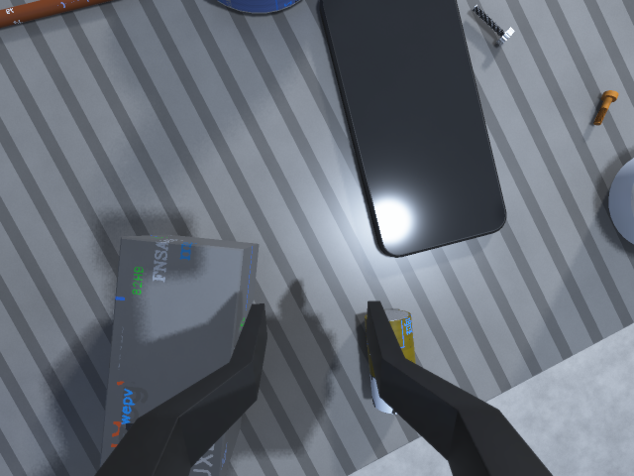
Q1. Are my finger tips less than 3 cm off from the box at x=174, y=328?
(A) No
(B) Yes
A1. A

Q2. In the gripper's frame, what is the left/right and up/down move toward the bolt at x=605, y=105?
(A) left: 17 cm; up: 6 cm
(B) right: 17 cm; down: 6 cm
(C) right: 17 cm; up: 6 cm
(D) left: 17 cm; down: 6 cm
A2. C

Q3. Which way to the bolt at x=494, y=26 from the tool tip, left or right?
(A) left
(B) right
A3. B

Q4. How far must you still advance to be level with the pen at x=42, y=10?
(A) 13 cm
(B) 6 cm
(C) 2 cm
(D) 3 cm
A4. A

Q5. The pen at x=42, y=10 is the target. How far do I shift sideways and vertically to align?
(A) right: 15 cm; up: 11 cm
(B) left: 15 cm; down: 11 cm
(C) left: 15 cm; up: 11 cm
(D) right: 15 cm; down: 11 cm
A5. C

Q6. The phone at x=414, y=122 relative to the end effector axis, up/down, as seen from the wrist camera?
(A) up: 5 cm
(B) down: 5 cm
A6. A

Q7. if the hand moves 21 cm straight ahead, does it still fall short of the bolt at x=494, y=26
(A) Yes
(B) No
A7. B

Q8. Do the fingers need to come up or go down in the wrist cam's view to aim at the point at x=616, y=104?
(A) down
(B) up
A8. B

